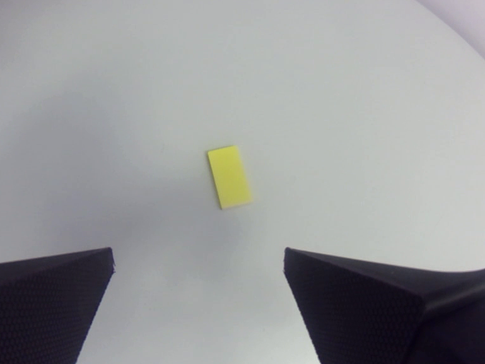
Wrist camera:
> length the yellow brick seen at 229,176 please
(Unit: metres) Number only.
0.04
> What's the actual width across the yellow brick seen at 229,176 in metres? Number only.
0.02
